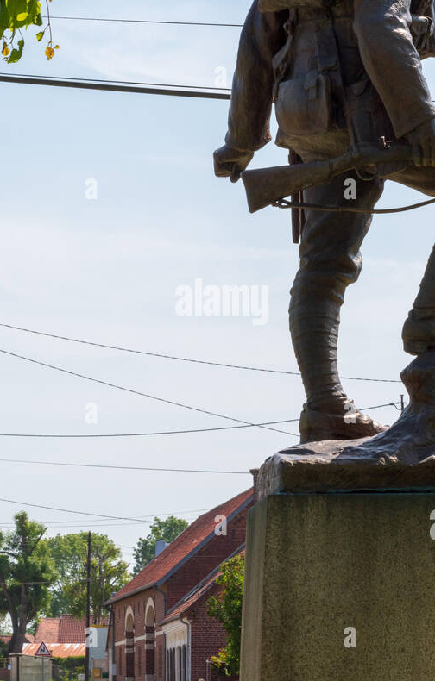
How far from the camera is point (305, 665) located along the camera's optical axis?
174 inches

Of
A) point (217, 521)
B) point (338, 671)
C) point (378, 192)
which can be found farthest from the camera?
point (217, 521)

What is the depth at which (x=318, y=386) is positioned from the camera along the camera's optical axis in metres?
5.19

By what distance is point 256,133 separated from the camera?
5.48 meters

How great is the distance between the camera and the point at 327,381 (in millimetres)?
5190

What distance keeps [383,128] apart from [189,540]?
5021cm

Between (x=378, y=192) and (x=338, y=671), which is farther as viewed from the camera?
(x=378, y=192)

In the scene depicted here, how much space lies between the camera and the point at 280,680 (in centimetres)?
442

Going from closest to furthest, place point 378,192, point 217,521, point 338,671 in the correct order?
point 338,671, point 378,192, point 217,521

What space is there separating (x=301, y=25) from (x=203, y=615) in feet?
132

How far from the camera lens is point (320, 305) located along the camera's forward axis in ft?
17.1

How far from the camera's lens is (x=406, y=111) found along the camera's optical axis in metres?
4.67

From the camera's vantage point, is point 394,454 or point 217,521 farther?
point 217,521

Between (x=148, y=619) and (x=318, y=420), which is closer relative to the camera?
(x=318, y=420)

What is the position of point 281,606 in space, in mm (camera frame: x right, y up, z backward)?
(204, -846, -4487)

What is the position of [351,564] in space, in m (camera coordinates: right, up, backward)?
(0.43, -0.72, -4.51)

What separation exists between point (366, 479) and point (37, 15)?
71.3 inches

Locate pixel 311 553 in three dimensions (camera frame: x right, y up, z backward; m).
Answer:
(0.30, -0.68, -4.52)

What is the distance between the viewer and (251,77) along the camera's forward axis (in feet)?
17.9

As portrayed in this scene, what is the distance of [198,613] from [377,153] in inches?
1591

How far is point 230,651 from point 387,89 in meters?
28.2

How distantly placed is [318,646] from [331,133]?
1815mm

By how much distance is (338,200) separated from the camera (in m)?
5.17
